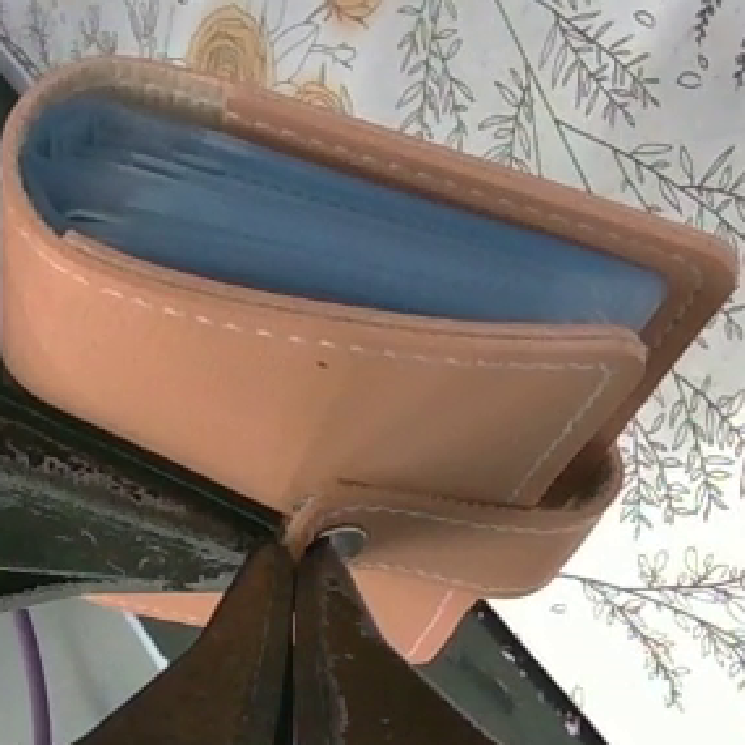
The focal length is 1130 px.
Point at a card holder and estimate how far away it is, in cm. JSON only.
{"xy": [341, 312], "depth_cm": 11.0}
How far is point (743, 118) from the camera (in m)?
0.219
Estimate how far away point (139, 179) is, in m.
0.115
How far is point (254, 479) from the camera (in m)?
0.137
